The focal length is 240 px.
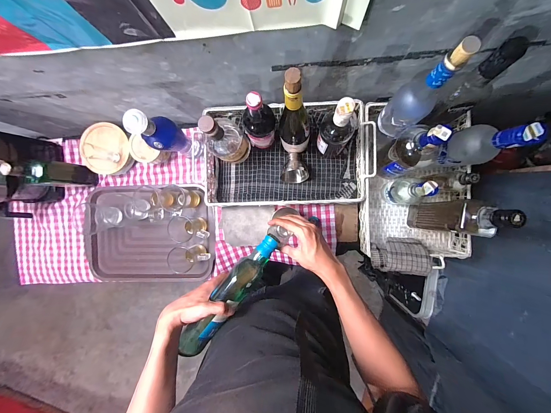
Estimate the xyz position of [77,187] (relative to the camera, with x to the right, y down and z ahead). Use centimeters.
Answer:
(-64.7, -6.1, 78.6)

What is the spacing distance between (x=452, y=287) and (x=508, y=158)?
0.482 metres

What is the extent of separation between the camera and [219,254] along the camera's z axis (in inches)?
28.63

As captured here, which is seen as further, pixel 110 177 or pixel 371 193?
pixel 110 177

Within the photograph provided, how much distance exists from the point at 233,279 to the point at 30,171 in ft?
2.003

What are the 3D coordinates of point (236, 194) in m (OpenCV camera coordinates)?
(-0.111, -0.036, 0.693)

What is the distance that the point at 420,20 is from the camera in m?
0.361

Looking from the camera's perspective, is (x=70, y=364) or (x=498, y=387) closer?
(x=498, y=387)

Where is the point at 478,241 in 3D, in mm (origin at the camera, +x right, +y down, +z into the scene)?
(564, 97, 669)

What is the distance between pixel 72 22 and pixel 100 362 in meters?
1.877

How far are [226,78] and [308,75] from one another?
0.564 ft

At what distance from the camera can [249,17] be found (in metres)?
0.342

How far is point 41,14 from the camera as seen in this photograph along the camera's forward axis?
1.086 ft

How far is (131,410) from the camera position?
1.249ft

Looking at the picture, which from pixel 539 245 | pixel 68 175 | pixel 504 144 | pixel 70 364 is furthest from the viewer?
pixel 70 364

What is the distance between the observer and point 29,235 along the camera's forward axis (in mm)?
816

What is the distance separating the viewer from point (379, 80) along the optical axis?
530 millimetres

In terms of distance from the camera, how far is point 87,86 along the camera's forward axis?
0.513m

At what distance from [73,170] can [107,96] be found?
32.2cm

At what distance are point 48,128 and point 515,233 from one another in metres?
1.300

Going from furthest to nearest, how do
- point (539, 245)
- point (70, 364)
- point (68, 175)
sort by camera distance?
1. point (70, 364)
2. point (68, 175)
3. point (539, 245)

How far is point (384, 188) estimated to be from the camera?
655 mm

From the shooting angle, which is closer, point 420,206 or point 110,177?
point 420,206
